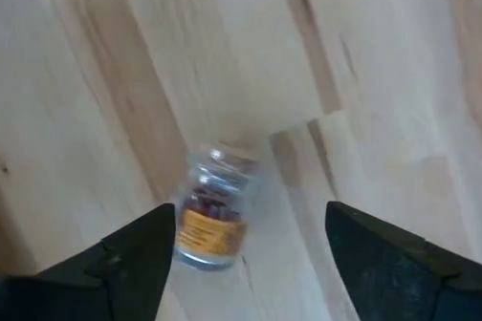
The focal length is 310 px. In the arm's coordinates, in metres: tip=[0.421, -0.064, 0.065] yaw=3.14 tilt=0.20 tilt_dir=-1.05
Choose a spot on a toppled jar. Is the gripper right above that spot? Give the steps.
Toppled jar: at (213, 208)
Where the gripper would land: (250, 182)
Offset right in the picture ≈ -0.017 m
Offset up in the picture ≈ -0.010 m
Picture right, in the arm's axes = (cos(yaw), sin(yaw)) = (cos(3.14), sin(3.14)) = (-1.000, 0.002)
Picture up, in the arm's axes = (-sin(yaw), cos(yaw)) = (-0.002, -1.000)
Move = offset right * picture right + offset up * picture up = -0.017 * (-1.000, 0.002) + (-0.010) * (-0.002, -1.000) = (0.017, 0.010) m
New position = tip + move = (0.421, -0.064) + (0.017, 0.010) = (0.438, -0.054) m
Length of the move = sqrt(0.017^2 + 0.010^2) = 0.01972 m
Lined up (within 0.02 m)? 0.01972 < 0.02, so yes
